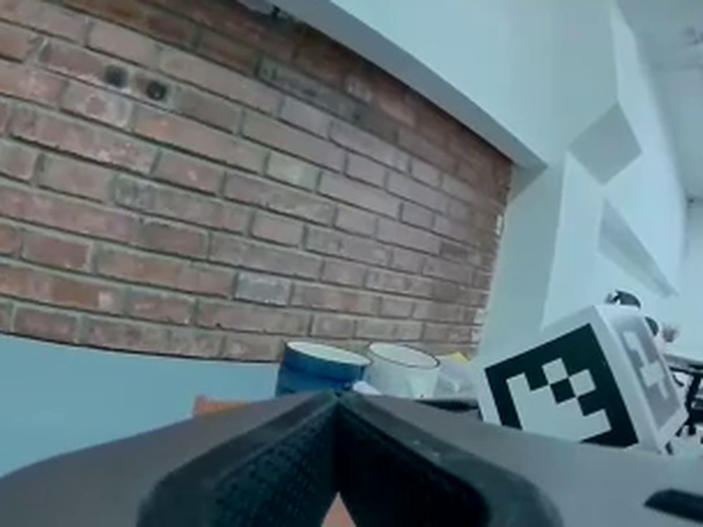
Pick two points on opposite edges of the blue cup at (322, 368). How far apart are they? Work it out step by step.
True size ≈ 6.6 cm
Edge pixels: (280, 368), (366, 368)
Size in the image = 366 − 280 = 86 px
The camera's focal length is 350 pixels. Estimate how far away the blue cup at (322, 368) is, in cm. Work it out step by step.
Depth = focal length × true size ÷ size in the image = 350 × 6.6 ÷ 86 = 26.9 cm
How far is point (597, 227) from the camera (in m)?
1.101
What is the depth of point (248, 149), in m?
0.619
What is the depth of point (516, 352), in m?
0.137
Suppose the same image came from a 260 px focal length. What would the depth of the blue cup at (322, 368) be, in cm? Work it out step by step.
Depth = focal length × true size ÷ size in the image = 260 × 6.6 ÷ 86 = 20.0 cm
